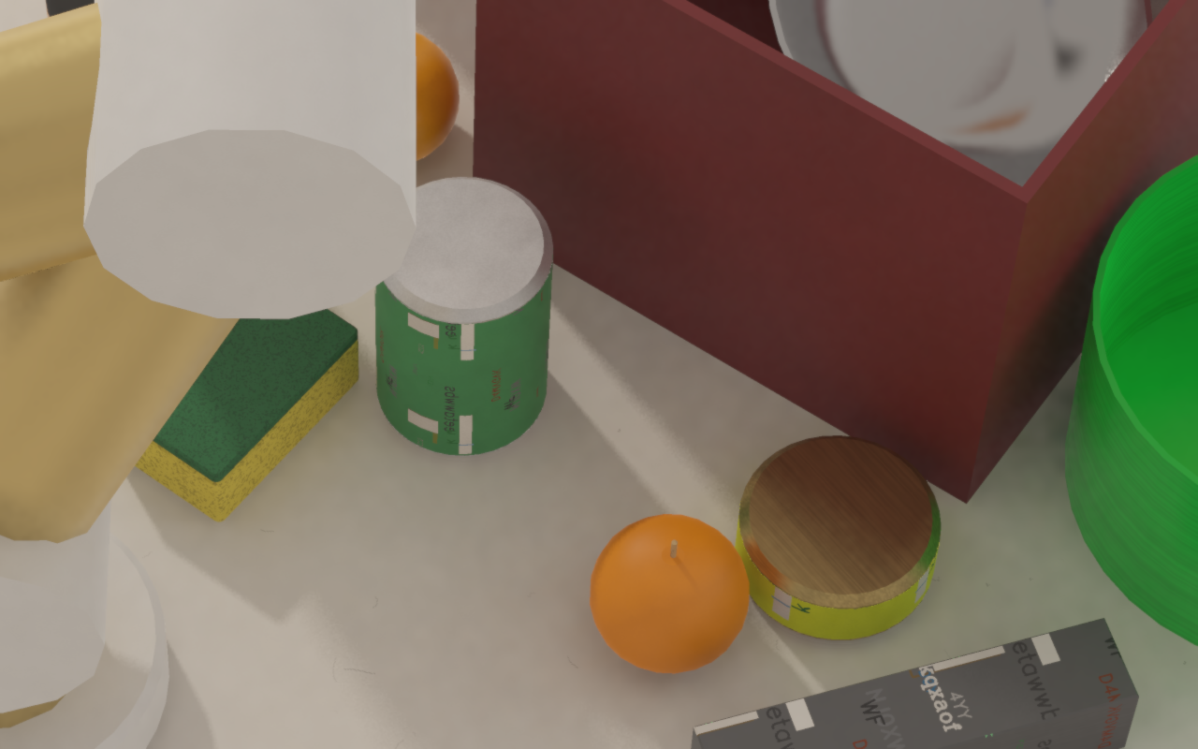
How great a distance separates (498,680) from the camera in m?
1.804

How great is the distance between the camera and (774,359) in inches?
73.57

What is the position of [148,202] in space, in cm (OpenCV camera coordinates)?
(-14.7, -5.6, 141.6)

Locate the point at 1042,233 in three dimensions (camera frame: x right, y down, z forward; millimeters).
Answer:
(176, -56, 1725)

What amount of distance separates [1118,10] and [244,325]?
15.97 inches

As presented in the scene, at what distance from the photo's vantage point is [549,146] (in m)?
1.854

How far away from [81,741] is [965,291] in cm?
39.9

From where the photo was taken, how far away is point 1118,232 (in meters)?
1.800

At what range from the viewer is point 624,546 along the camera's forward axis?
177.7cm

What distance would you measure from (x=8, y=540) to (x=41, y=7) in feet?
1.437

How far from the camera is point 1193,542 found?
1.766 metres

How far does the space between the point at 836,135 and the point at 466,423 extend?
223mm

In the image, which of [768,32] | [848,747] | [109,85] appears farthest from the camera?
[768,32]

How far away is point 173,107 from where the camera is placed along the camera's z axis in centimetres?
139.5

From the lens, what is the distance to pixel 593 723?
5.886ft

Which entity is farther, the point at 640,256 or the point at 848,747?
the point at 640,256

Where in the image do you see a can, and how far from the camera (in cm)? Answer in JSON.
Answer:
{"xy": [838, 537], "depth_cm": 180.7}
